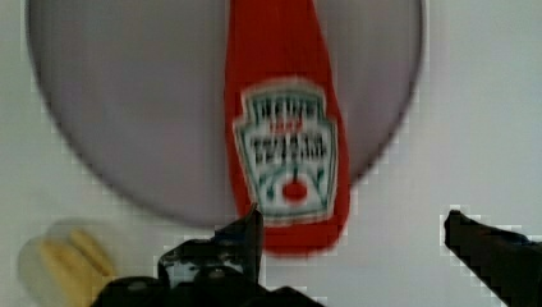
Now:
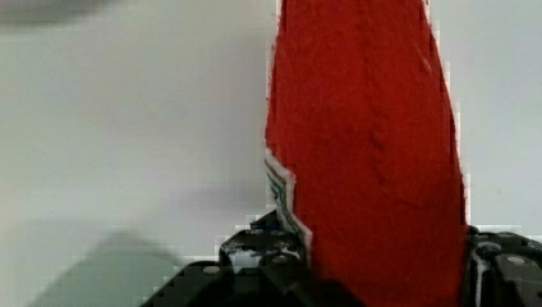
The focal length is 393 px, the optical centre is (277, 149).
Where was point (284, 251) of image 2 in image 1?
on the gripper
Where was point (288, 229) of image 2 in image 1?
on the gripper
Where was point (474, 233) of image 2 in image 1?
on the gripper
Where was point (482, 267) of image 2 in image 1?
on the gripper
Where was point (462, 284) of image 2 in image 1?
on the gripper
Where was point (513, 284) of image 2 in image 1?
on the gripper
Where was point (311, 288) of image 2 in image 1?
on the gripper
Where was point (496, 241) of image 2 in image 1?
on the gripper
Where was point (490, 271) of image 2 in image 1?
on the gripper
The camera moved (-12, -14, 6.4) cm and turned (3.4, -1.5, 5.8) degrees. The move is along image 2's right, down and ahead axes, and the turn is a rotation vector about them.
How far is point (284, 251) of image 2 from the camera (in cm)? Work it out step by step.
In image 1: it moves with the camera, so can't triangulate
Depth: about 11.5 cm
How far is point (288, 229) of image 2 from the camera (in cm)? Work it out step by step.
In image 1: it moves with the camera, so can't triangulate
Depth: about 14.3 cm
